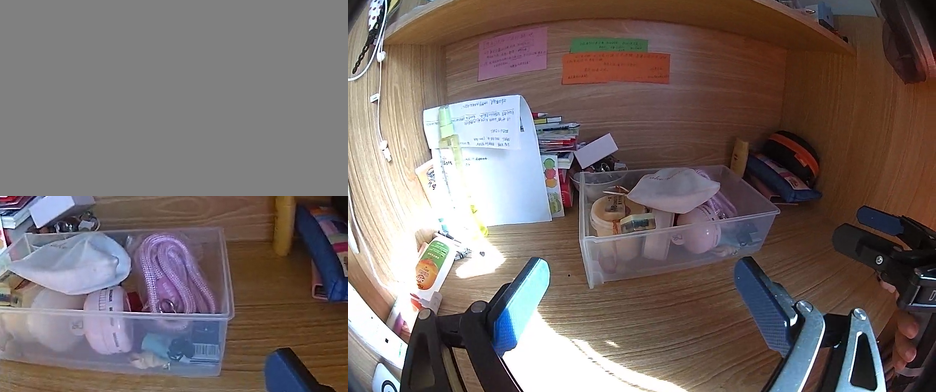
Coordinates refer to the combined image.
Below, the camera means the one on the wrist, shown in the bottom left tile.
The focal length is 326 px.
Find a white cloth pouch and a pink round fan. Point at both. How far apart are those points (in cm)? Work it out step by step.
White cloth pouch: at (76, 264), depth ≈ 26.3 cm
Pink round fan: at (108, 319), depth ≈ 24.9 cm
Gap across the image ≈ 5.0 cm
Depth gap = 26.3 − 24.9 = 1.4 cm
Distance = √(gap across the image² + depth gap²) = √(5.0² + 1.4²) = 5.2 cm
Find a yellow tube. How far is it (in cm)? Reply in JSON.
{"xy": [285, 220], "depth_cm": 38.7}
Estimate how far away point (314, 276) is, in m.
0.333
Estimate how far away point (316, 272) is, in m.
0.334
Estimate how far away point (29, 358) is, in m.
0.304
